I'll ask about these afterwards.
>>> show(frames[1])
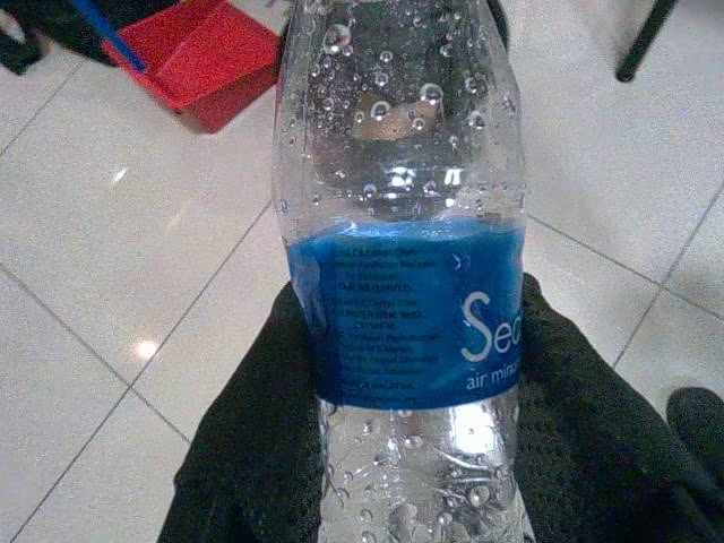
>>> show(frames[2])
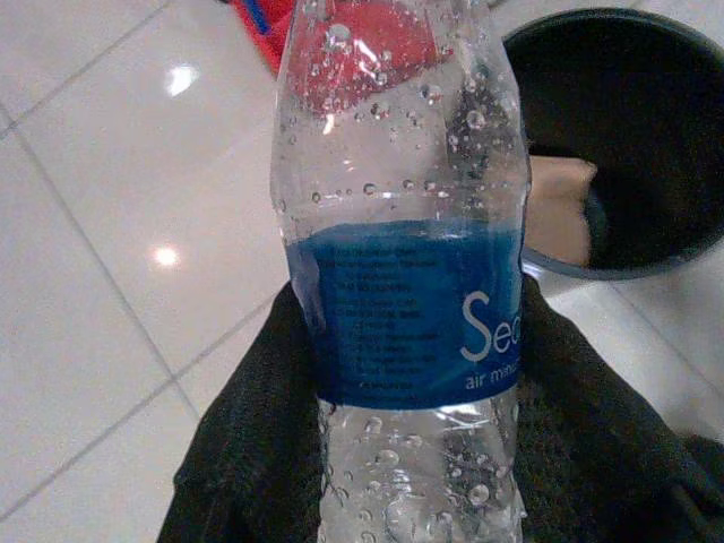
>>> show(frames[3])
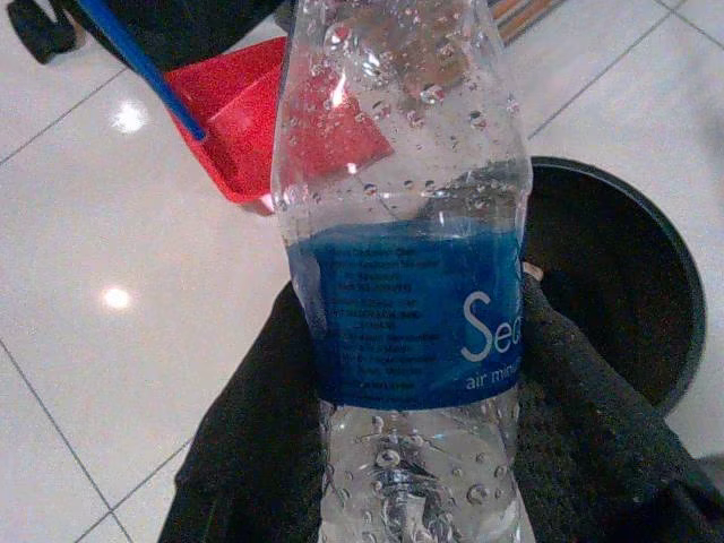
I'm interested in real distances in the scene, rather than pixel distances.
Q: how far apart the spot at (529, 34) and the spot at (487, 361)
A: Approximately 74.9 cm.
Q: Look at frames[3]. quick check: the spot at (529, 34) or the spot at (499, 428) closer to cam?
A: The spot at (499, 428) sits closer.
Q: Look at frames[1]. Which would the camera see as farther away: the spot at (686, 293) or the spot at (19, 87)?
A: The spot at (19, 87) is further away.
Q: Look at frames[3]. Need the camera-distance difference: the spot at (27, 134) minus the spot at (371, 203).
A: Roughly 67.2 cm.
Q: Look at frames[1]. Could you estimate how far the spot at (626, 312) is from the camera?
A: Roughly 59.4 cm.
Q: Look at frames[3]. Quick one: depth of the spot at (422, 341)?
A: Depth: 6.7 cm.
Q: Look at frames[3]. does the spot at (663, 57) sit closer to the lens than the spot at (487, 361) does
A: No.
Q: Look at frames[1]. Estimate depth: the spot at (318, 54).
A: It's roughly 7.8 cm from the lens.
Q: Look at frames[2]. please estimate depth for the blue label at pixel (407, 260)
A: That's 6.6 cm.
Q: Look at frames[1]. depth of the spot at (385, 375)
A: Estimated at 7.0 cm.
